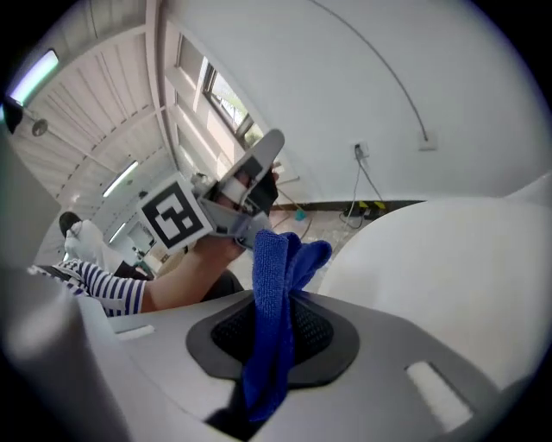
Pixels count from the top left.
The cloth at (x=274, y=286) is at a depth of 7.9cm.
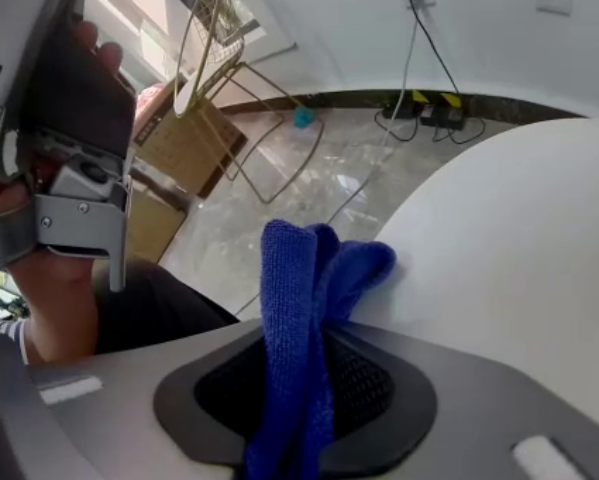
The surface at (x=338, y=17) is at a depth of 46.6cm.
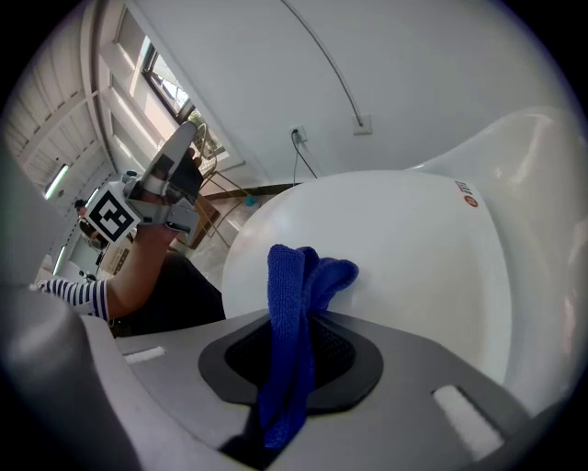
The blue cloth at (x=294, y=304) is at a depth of 7.9cm.
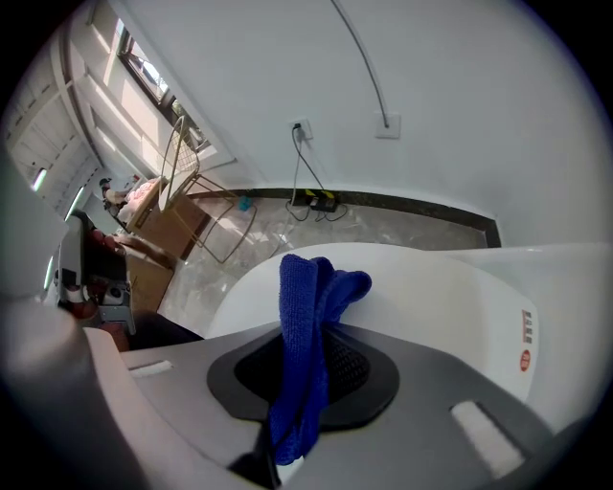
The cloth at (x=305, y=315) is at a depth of 7.9cm.
